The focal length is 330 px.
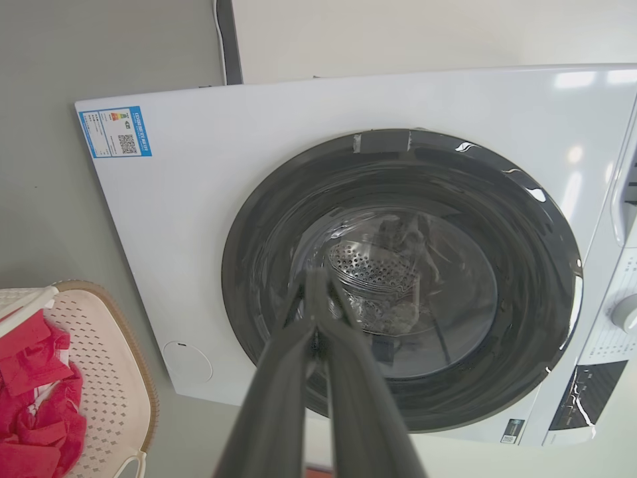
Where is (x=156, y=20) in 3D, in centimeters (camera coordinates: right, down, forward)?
(-32.6, -44.1, 66.3)

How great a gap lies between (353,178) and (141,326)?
0.513m

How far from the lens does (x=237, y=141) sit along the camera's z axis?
437 mm

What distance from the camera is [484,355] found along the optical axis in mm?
452

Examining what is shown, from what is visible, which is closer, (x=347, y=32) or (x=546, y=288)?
(x=546, y=288)

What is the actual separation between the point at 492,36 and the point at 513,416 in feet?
2.440

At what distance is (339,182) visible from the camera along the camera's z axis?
1.365 feet

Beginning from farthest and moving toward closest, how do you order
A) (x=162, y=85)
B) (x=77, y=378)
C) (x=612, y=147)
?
(x=162, y=85)
(x=77, y=378)
(x=612, y=147)

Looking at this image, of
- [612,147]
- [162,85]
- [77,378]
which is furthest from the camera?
[162,85]

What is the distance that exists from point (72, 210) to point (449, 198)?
543mm

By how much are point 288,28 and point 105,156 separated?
20.85 inches

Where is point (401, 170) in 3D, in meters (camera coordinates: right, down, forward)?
(0.098, -0.081, 0.388)

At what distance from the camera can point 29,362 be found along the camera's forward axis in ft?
1.248

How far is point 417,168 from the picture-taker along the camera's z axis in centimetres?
38.1

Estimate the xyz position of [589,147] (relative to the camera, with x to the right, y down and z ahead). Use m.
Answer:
(0.296, -0.101, 0.348)

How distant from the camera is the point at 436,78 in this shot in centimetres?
36.1

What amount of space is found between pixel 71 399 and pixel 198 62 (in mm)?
748

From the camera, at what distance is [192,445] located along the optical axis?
2.561 feet

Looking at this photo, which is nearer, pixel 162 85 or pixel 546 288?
pixel 546 288

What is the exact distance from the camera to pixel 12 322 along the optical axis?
0.273 m

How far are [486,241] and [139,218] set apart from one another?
51.3cm

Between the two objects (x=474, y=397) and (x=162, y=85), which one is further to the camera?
(x=162, y=85)

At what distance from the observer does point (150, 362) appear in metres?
0.657
